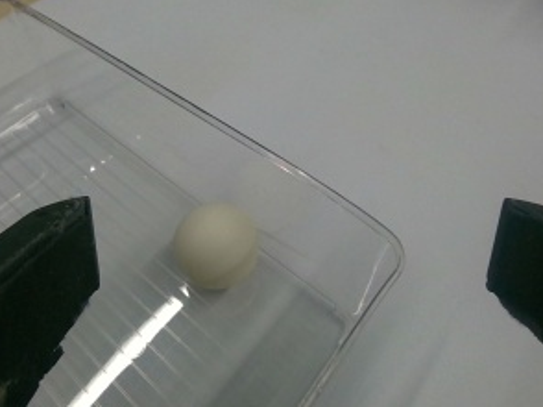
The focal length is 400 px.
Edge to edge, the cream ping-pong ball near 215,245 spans 3.8cm.
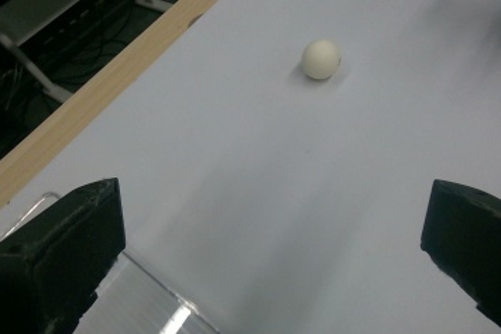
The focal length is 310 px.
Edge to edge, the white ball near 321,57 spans 3.8cm.
